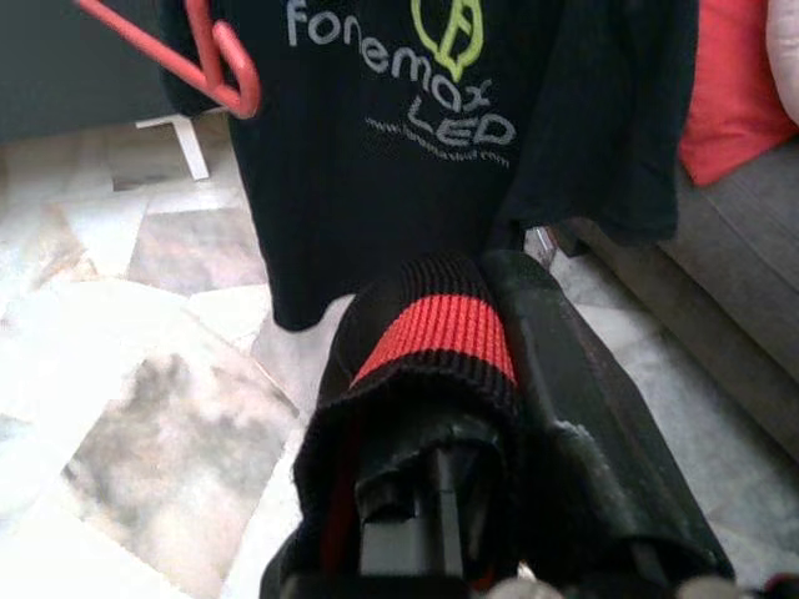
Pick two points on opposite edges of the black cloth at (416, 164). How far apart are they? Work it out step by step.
Real span ≈ 38.6 cm
Edges: (240, 164), (673, 164)
Span in pixels = 673 - 240 = 433 px
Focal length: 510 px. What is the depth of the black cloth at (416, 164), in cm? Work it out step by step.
Distance = focal length × real span / span in pixels = 510 × 38.6 / 433 = 45.5 cm
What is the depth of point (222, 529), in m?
0.734
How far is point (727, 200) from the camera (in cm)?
67.9
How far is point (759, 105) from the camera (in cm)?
62.2
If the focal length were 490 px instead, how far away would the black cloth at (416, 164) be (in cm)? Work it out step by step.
Distance = focal length × real span / span in pixels = 490 × 38.6 / 433 = 43.7 cm
